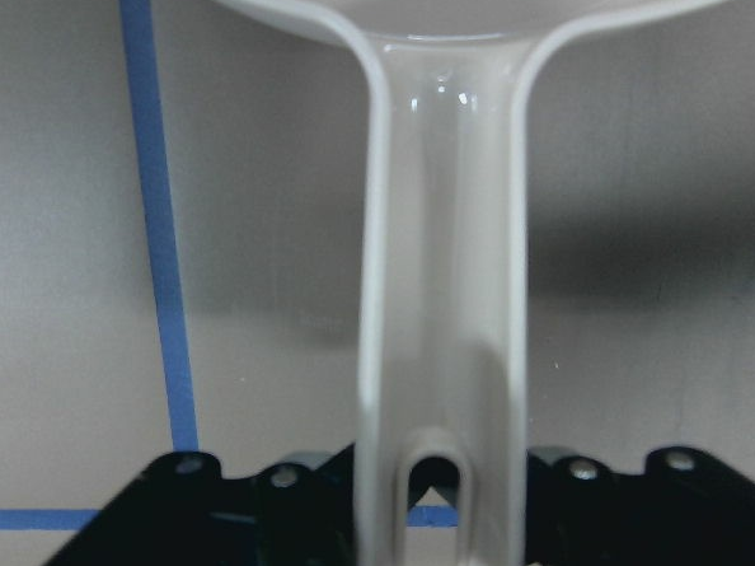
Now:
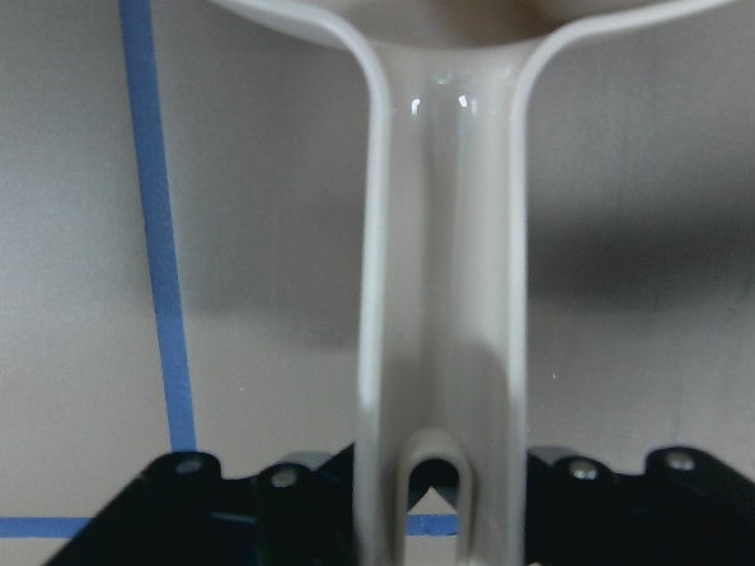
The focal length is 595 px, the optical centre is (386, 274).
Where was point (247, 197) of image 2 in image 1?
[247, 186]
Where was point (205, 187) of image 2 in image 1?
[205, 176]
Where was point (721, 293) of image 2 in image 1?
[724, 281]
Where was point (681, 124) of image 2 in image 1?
[685, 111]
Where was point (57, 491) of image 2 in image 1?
[58, 483]
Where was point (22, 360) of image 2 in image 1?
[22, 351]
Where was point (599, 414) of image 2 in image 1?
[602, 404]
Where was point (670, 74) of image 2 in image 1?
[673, 60]
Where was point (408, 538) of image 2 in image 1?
[409, 536]
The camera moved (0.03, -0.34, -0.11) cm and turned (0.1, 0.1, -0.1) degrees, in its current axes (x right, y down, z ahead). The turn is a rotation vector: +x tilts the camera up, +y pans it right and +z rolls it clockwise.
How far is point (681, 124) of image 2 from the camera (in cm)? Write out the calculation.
Same point in image 1: (685, 111)
Lens distortion: small
With the camera's turn undone = (685, 111) rotated by (-0.1, -0.1, 0.1) degrees = (684, 113)
Disparity in y = 113 − 124 = -11 px
Pixels from centre = 113 − 274 = -161 px
Depth = (focal length × move down − pixels from centre × move ahead) / disparity = (595 × (-0.34) − (-161) × (-0.11)) / (-11) = (-202.3 − 17.71) / (-11) = -220.01 / (-11) = 20.0 cm
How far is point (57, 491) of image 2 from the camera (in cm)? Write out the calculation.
Same point in image 1: (58, 483)
Lens distortion: small
With the camera's turn undone = (58, 483) rotated by (-0.1, -0.1, 0.1) degrees = (56, 484)
Disparity in y = 484 − 491 = -7 px, too small to triangulate
Depth by eye ≈ 22.9 cm
